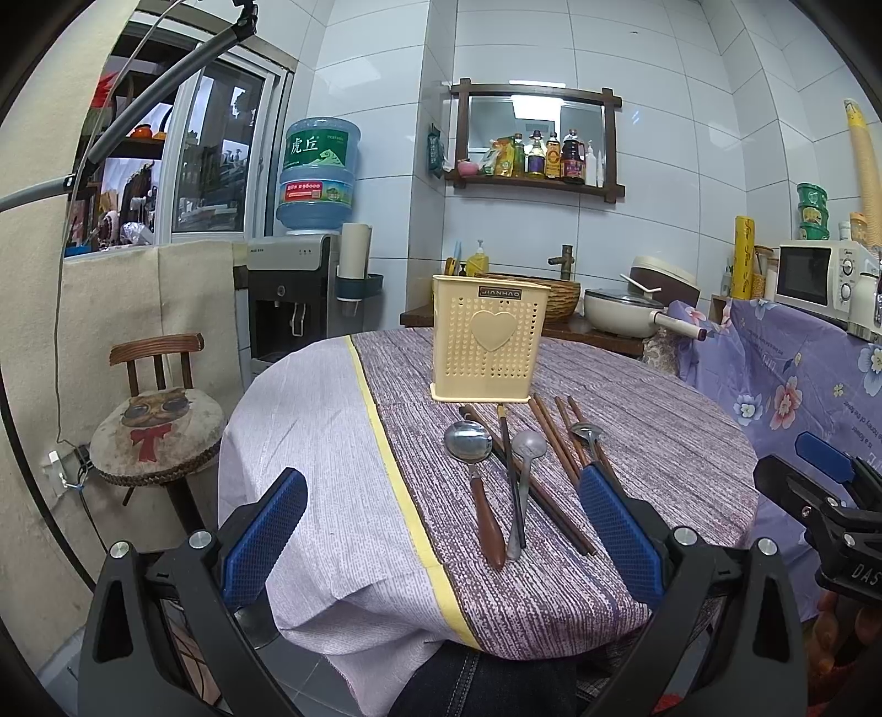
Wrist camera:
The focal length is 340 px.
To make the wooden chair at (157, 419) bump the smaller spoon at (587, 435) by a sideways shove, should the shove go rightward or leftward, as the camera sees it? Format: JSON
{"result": "rightward"}

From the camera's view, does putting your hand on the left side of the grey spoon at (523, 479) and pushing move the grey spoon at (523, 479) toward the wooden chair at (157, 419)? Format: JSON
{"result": "no"}

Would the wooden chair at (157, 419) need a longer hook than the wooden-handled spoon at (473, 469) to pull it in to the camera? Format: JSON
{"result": "yes"}

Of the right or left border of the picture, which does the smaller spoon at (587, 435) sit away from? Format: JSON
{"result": "left"}

